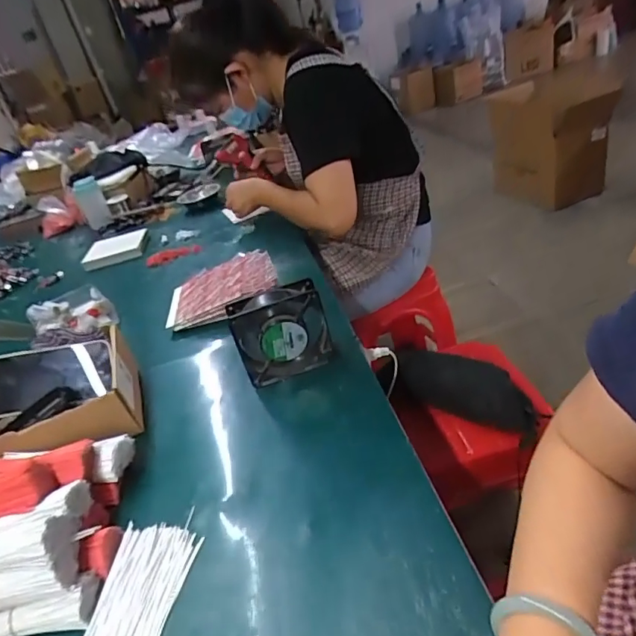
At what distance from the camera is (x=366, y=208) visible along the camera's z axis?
1155 mm

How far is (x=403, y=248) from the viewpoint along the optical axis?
3.921ft

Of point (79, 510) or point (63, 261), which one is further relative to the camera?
point (63, 261)

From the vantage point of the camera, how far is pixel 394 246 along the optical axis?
1184 millimetres

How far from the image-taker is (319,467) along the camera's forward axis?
1.785ft

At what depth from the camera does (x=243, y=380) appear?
667 mm

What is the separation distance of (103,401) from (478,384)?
550mm

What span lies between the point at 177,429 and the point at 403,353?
1.145m

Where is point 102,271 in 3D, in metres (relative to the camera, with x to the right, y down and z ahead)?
(-0.485, -0.105, 1.117)

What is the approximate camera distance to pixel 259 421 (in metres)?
0.616

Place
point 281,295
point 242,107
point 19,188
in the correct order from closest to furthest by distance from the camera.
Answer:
point 281,295 → point 242,107 → point 19,188

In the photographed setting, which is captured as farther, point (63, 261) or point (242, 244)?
point (63, 261)

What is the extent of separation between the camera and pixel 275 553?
46.2cm

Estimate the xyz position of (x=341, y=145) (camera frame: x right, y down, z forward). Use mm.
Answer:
(72, -528, 1516)

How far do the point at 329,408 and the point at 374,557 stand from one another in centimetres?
21.0

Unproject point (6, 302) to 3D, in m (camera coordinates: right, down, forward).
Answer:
(-0.704, -0.035, 1.121)

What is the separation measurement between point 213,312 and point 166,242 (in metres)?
0.467

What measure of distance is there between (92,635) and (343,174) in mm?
855

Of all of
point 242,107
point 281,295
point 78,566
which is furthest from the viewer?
point 242,107

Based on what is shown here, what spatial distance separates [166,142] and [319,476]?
2.020 meters

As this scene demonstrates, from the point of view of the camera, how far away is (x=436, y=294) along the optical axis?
4.588 ft

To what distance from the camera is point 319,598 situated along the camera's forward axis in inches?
16.54

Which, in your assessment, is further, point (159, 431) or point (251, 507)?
point (159, 431)
